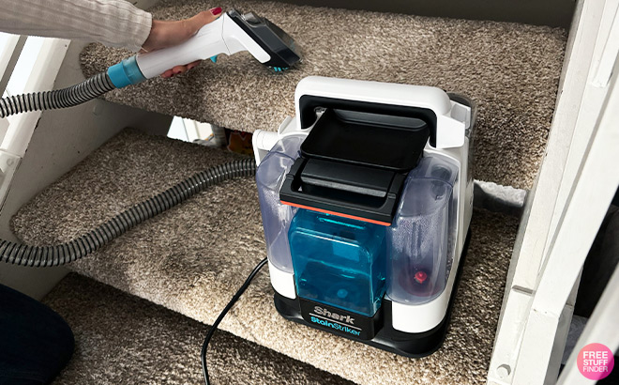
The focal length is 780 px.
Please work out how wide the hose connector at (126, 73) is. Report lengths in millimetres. 47 millimetres.
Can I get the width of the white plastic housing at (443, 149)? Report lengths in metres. 0.258 metres.
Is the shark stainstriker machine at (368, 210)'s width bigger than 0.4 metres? No.
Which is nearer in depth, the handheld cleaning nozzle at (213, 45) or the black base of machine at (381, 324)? The black base of machine.
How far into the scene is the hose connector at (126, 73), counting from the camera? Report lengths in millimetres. 1158 millimetres.
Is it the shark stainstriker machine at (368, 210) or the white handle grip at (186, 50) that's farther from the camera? The white handle grip.
